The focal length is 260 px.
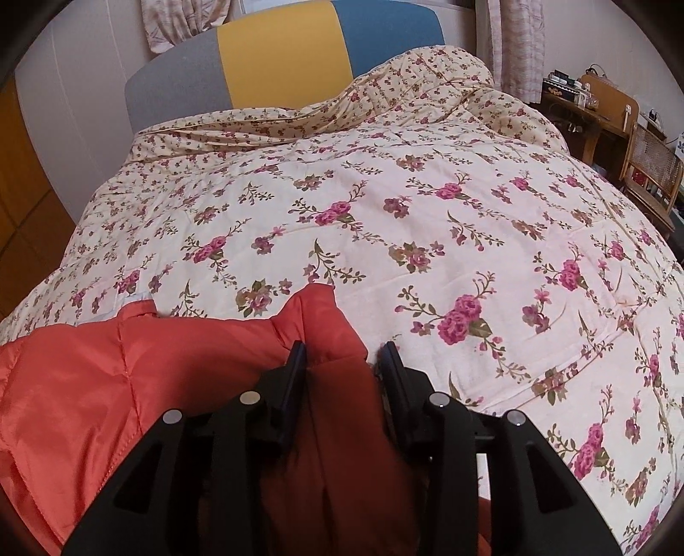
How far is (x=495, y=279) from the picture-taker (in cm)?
13.8

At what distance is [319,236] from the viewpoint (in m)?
0.18

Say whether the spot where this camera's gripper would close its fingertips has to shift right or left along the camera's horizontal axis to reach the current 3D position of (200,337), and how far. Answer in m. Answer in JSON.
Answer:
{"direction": "left", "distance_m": 0.072}

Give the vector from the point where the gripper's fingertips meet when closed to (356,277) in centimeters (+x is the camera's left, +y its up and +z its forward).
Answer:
(-0.7, 4.1, 2.4)

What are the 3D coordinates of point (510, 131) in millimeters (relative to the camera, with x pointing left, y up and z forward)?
(-445, 405, 497)

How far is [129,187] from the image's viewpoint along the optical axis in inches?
19.34

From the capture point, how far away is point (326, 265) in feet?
0.53

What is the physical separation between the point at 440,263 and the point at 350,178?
11.4 centimetres

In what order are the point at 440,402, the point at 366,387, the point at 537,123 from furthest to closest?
1. the point at 537,123
2. the point at 366,387
3. the point at 440,402

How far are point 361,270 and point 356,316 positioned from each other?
32mm

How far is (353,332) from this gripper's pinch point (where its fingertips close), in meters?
0.01

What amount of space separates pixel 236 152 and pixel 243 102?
0.542ft

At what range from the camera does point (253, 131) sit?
24.99 inches

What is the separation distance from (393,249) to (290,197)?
10.4cm

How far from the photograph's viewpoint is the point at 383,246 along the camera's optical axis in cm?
16.5

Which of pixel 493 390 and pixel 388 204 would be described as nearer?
pixel 493 390

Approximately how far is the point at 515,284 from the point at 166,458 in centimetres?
18.0

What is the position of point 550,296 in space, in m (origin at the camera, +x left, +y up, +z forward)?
(-0.128, -0.007, 0.123)

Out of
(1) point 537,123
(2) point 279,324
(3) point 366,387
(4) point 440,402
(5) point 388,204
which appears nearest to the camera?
(4) point 440,402

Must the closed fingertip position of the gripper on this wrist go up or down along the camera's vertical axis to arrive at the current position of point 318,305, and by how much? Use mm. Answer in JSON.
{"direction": "up", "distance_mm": 26}

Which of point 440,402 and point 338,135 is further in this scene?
point 338,135

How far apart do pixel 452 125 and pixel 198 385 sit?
1.915ft

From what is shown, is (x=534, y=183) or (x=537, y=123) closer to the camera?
(x=534, y=183)

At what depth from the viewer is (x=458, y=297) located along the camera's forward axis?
0.443 ft

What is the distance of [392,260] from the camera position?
6.20 inches

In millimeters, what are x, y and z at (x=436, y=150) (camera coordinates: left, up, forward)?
(-101, 144, 242)

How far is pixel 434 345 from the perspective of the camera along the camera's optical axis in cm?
12.1
